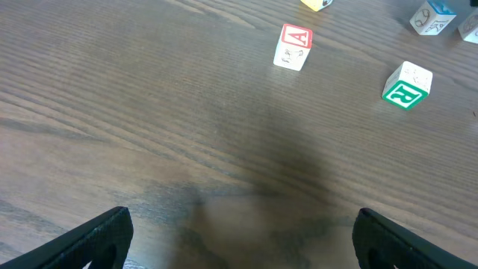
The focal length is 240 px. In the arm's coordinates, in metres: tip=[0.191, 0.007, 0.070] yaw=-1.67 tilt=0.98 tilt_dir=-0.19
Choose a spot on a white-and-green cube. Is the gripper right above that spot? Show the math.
White-and-green cube: at (408, 82)
Where the gripper would land: (222, 243)
Error right in the image: about 0.166 m
Error up in the image: about 0.139 m
Image right, in the arm's axes = (cos(yaw), sin(yaw)) = (cos(-1.67), sin(-1.67)) = (-0.099, -0.995)
Image up, in the arm's axes = (-sin(yaw), cos(yaw)) = (0.995, -0.099)
Move = error right * image right + error up * image up = 0.166 * (-0.099, -0.995) + 0.139 * (0.995, -0.099) = (0.122, -0.179) m
New position = tip + move = (0.191, 0.007) + (0.122, -0.179) = (0.313, -0.172) m
Distance to move = sqrt(0.122^2 + (-0.179)^2) = 0.217 m
Lined up (within 0.02 m)? 0.217 >= 0.02, so no
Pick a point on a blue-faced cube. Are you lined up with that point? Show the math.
Blue-faced cube: at (465, 30)
Where the gripper would land: (222, 243)
Error right in the image: about 0.315 m
Error up in the image: about 0.270 m
Image right, in the arm's axes = (cos(yaw), sin(yaw)) = (cos(-1.67), sin(-1.67)) = (-0.099, -0.995)
Image up, in the arm's axes = (-sin(yaw), cos(yaw)) = (0.995, -0.099)
Move = error right * image right + error up * image up = 0.315 * (-0.099, -0.995) + 0.270 * (0.995, -0.099) = (0.237, -0.340) m
New position = tip + move = (0.191, 0.007) + (0.237, -0.340) = (0.428, -0.333) m
Distance to move = sqrt(0.237^2 + (-0.340)^2) = 0.414 m
Lined up (within 0.02 m)? 0.414 >= 0.02, so no
